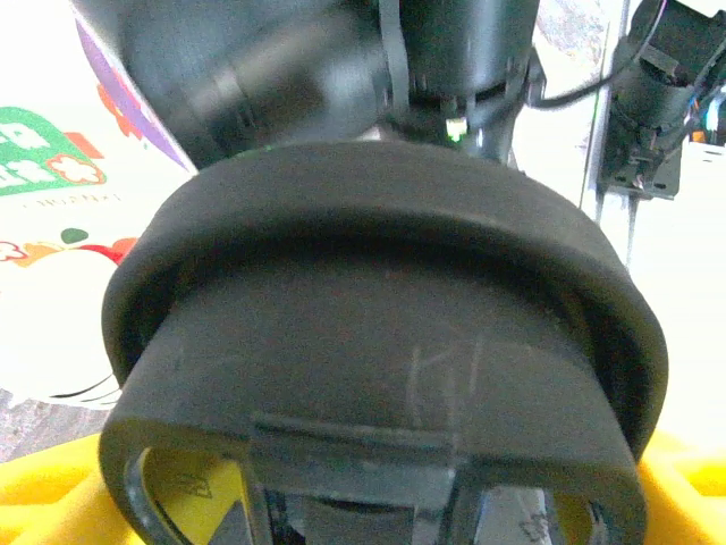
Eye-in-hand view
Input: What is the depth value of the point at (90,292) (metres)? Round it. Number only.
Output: 0.30
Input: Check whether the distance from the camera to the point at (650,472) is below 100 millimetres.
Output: Yes.
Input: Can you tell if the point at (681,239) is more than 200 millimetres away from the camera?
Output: Yes.
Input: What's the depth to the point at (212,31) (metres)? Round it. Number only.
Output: 0.09
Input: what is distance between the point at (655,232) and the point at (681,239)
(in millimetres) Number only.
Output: 22
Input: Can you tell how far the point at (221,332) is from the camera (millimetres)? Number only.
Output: 56
